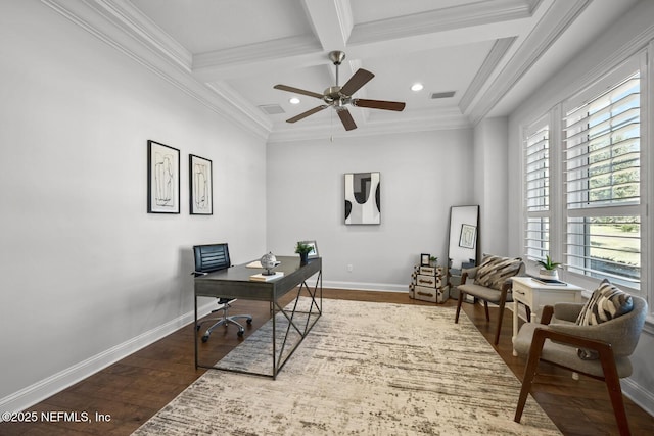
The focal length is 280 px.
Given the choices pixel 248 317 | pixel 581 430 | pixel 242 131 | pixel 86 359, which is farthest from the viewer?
pixel 242 131

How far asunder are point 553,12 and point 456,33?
2.24ft

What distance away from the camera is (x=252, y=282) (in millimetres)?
2166

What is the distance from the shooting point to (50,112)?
200 centimetres

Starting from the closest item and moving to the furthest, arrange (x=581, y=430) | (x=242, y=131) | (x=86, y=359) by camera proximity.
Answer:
1. (x=581, y=430)
2. (x=86, y=359)
3. (x=242, y=131)

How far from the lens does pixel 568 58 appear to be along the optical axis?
262 centimetres

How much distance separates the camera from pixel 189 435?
160cm

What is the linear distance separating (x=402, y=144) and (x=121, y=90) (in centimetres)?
389

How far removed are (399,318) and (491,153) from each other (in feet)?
8.90

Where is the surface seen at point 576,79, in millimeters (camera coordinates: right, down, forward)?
(2298, -1278, 2580)

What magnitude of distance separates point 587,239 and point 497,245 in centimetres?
153

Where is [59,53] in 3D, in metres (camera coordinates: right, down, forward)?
(-1.96, -1.21, 2.06)

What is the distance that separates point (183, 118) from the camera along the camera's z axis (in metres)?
3.28

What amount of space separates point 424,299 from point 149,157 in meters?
3.99

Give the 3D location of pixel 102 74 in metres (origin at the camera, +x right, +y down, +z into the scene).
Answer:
(-1.89, -1.22, 2.37)

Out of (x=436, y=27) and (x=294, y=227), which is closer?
(x=436, y=27)

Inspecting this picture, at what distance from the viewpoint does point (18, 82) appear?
183 centimetres

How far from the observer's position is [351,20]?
96.7 inches

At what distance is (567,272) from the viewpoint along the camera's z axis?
2.75 m

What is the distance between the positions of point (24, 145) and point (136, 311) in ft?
5.31

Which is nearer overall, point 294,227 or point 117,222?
point 117,222

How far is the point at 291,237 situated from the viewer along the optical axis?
525cm

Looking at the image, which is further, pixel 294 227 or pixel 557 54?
pixel 294 227
